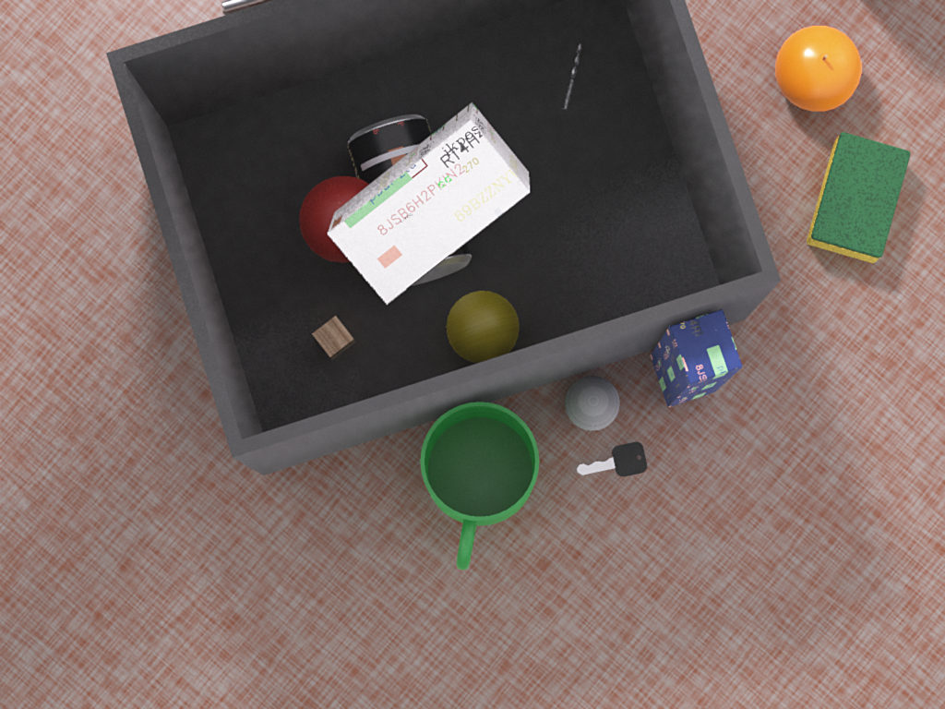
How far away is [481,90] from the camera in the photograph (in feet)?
5.914

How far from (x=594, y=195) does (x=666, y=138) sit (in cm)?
7.4

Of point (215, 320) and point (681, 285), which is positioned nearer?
point (215, 320)

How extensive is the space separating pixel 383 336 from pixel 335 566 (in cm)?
18.5

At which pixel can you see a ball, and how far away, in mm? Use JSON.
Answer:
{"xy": [482, 326], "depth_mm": 1725}

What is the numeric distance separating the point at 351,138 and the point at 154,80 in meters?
0.172

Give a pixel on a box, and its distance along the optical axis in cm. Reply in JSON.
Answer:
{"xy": [429, 203], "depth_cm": 160.5}

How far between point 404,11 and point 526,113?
0.158 meters

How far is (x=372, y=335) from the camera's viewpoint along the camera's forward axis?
70.13 inches

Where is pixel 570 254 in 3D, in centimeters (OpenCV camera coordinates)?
(7.8, -8.0, 178.8)

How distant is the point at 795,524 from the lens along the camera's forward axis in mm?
1766

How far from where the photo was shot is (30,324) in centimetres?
178.7

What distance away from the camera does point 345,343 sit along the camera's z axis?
5.765 ft

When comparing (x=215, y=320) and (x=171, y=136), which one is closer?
(x=215, y=320)

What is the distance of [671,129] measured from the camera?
1.777m

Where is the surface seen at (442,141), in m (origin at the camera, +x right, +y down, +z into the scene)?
(-0.021, -0.151, 1.596)

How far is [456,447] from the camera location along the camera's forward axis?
1.770 meters

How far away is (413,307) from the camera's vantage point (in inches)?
70.22
